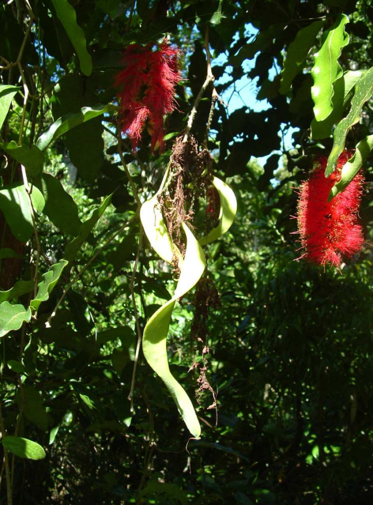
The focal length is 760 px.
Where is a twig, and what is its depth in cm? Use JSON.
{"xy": [136, 320], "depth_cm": 74.7}
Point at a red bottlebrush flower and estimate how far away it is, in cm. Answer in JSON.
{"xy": [330, 216], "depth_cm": 83.2}
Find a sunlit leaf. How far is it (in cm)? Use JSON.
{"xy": [327, 67], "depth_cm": 73.0}
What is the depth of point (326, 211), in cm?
83.3
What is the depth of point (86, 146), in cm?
86.5
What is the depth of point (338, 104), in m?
0.716
